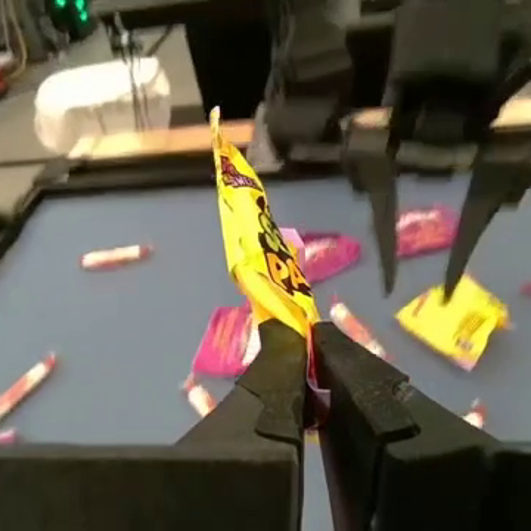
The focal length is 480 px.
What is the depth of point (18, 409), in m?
0.396
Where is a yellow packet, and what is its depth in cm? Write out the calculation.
Position in the image: (456, 325)
Edge pixels: (425, 292), (487, 343)
Apparent size = sqrt((487 - 425)**2 + (343 - 292)**2) = 80 px
Physical size ~ 6.4 cm
Depth = focal length * physical size / apparent size = 480 * 6.4 / 80 = 38.4 cm
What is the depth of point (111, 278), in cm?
50.6
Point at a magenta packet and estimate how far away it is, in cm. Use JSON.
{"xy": [424, 223], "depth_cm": 48.8}
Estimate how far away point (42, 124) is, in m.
1.730
